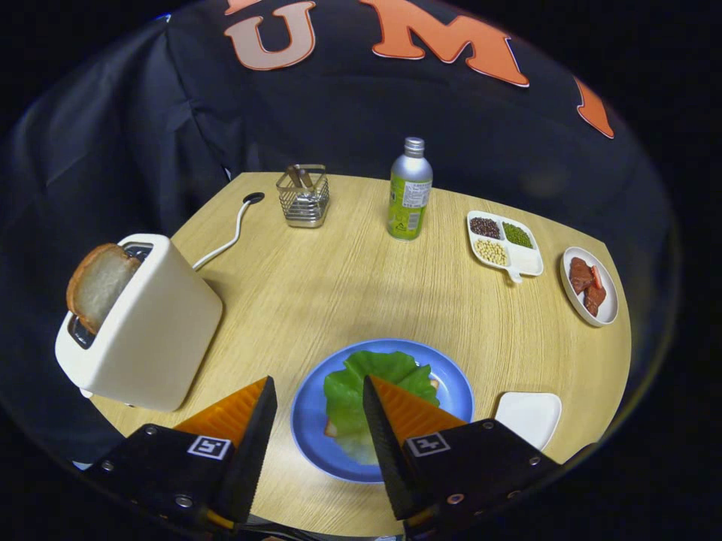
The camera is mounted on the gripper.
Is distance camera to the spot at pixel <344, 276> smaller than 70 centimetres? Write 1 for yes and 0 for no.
1
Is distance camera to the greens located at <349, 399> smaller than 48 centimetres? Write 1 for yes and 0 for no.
1
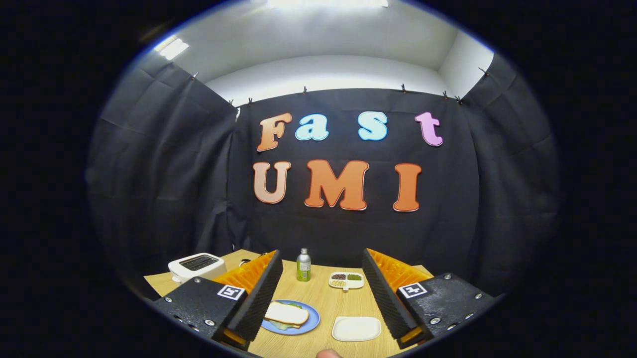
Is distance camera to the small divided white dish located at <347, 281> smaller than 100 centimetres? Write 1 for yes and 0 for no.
1
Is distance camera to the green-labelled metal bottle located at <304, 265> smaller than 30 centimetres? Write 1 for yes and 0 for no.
0
